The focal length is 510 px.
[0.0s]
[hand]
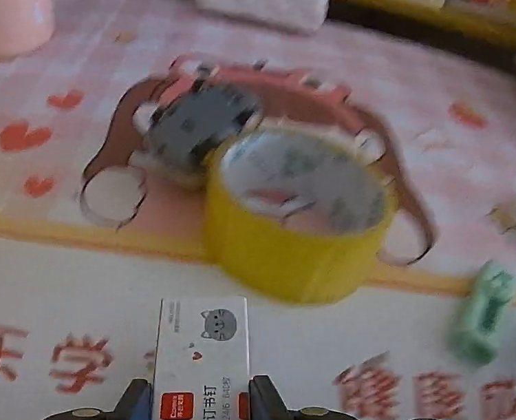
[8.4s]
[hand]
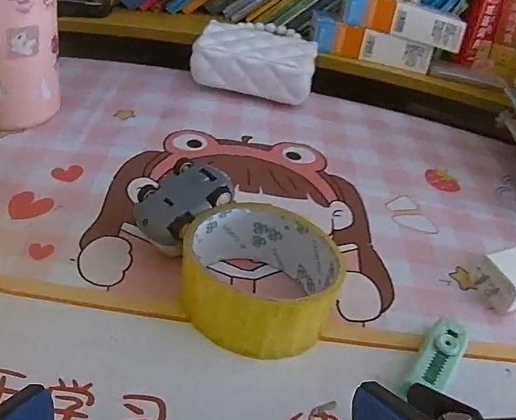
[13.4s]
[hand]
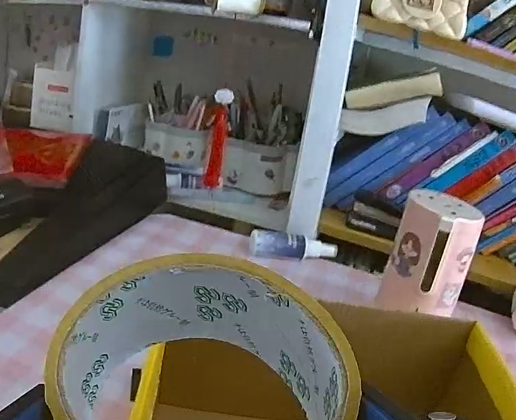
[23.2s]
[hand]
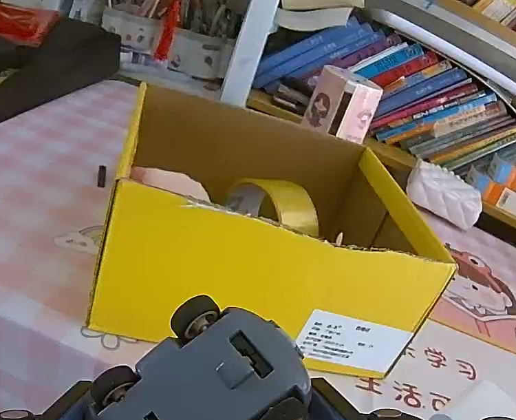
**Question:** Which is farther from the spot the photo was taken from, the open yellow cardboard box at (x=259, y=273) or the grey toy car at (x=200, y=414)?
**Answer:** The open yellow cardboard box.

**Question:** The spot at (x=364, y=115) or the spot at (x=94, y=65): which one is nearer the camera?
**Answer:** The spot at (x=364, y=115).

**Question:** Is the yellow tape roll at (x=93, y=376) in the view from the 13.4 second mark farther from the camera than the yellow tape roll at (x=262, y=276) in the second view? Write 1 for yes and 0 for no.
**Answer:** 0

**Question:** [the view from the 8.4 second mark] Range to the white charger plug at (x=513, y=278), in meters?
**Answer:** Around 0.335 m.

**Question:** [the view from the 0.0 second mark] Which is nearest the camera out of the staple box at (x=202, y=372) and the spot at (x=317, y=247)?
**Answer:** The staple box at (x=202, y=372).

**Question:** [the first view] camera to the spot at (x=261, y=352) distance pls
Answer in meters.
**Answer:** Around 0.222 m.

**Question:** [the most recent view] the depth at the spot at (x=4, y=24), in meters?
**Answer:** Around 0.762 m.

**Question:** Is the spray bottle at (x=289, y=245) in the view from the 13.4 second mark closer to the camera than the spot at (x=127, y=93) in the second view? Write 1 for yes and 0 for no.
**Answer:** 0

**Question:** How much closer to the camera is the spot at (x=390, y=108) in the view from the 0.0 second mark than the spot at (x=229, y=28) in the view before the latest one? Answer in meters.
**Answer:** 0.568 m.

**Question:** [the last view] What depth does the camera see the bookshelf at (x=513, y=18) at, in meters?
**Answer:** Around 0.799 m.

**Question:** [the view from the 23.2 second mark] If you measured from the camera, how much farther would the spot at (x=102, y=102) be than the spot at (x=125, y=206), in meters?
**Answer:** Around 0.453 m.

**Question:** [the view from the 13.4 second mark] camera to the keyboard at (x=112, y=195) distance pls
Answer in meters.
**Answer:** Around 0.689 m.

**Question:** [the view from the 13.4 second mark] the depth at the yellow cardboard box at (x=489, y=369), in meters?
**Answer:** Around 0.335 m.

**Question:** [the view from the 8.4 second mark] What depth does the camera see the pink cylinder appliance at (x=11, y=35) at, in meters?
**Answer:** Around 0.377 m.

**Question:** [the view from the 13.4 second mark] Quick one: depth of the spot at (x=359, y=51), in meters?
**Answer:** Around 0.774 m.

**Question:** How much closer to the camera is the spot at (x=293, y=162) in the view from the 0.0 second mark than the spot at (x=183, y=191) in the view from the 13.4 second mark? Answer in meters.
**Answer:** 0.556 m.

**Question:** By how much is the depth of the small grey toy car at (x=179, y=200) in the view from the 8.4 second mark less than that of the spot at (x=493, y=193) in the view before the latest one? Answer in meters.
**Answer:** 0.412 m.

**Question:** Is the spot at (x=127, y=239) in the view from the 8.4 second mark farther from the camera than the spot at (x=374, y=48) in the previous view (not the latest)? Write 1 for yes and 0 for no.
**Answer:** 0

